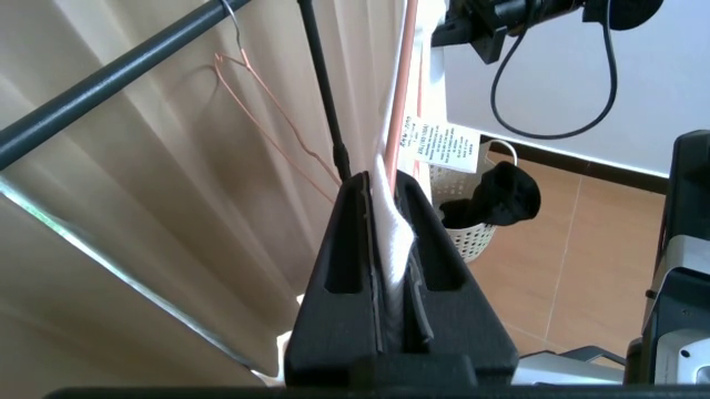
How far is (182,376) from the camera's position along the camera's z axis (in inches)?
34.24

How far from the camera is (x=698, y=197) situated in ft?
1.598

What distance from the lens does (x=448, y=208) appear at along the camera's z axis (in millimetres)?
1433

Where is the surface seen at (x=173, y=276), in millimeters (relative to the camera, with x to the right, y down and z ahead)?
(-362, 155, 732)

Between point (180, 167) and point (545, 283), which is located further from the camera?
point (545, 283)

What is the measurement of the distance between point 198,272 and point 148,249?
0.178m

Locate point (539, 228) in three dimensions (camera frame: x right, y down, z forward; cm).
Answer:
(78.4, 11.9, 149.7)

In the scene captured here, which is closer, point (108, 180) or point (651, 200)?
point (108, 180)

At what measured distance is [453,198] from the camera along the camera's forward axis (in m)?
1.462

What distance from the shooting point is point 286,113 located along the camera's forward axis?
0.901m

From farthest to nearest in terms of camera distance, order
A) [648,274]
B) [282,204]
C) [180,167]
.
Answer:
[648,274]
[282,204]
[180,167]

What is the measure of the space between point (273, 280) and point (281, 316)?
0.214 metres

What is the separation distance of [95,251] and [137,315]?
180 millimetres

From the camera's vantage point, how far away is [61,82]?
0.486 meters

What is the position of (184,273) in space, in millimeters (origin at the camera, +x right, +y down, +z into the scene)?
(-356, 156, 769)

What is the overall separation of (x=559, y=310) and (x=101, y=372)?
1.356 m

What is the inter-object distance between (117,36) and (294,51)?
396mm

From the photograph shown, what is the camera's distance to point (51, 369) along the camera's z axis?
569 millimetres

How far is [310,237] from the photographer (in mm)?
1253

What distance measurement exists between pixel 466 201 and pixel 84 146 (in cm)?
122.3

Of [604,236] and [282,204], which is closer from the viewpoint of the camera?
[282,204]

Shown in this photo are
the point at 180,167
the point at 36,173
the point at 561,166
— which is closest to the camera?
the point at 36,173

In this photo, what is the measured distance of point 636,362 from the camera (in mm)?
485
